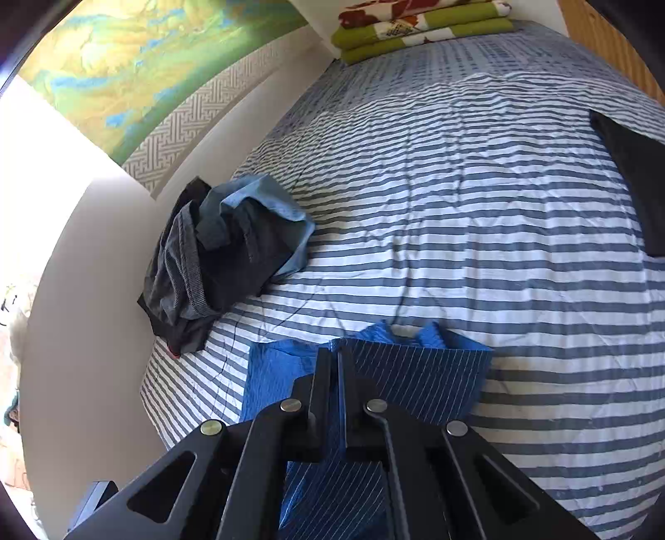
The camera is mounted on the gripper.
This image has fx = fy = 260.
**Question:** Estimate the extra distance from the camera to the spot at pixel column 509, row 101 compared with the spot at pixel column 520, row 434.
(1) 77 mm (2) 141 mm
**Answer:** 2

**Question:** I'm checking: the spot at pixel column 260, row 144 further than 500 mm from the camera?
(1) No (2) Yes
**Answer:** 2

**Question:** Based on this photo, what's the distance between the spot at pixel column 140, row 261 and the spot at pixel column 170, row 287?
(1) 503 mm (2) 840 mm (3) 301 mm
**Answer:** 3

**Question:** What depth would a depth sensor at the camera report for the spot at pixel column 140, row 261?
(1) 1132 mm (2) 594 mm
**Answer:** 2

**Question:** The spot at pixel column 176, row 133 or the spot at pixel column 215, row 305: which one is nearer the camera?
(1) the spot at pixel column 215, row 305 (2) the spot at pixel column 176, row 133
**Answer:** 1

